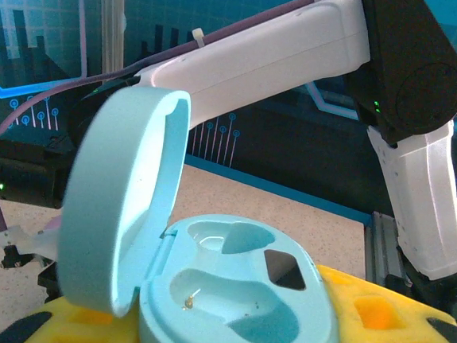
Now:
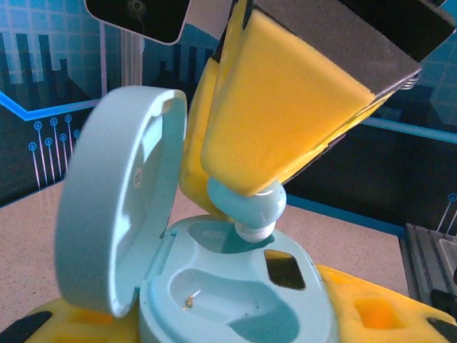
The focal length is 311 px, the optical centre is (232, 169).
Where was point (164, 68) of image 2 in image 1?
[145, 49]
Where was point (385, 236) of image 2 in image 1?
[352, 223]
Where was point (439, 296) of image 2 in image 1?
[393, 281]
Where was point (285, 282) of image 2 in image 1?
on the gripper
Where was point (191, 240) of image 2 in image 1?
moved
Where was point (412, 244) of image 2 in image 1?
[375, 232]
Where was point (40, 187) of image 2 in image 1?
hidden
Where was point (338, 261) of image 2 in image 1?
[304, 246]
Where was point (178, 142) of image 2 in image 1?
moved
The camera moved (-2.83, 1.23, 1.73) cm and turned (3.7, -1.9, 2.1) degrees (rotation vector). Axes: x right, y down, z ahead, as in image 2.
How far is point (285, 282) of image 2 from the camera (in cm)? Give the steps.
Same point in image 1: it moves with the camera, so can't triangulate
Depth: about 6.6 cm
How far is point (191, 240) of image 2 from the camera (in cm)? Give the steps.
Same point in image 1: it moved, so can't triangulate
Depth: about 7.8 cm
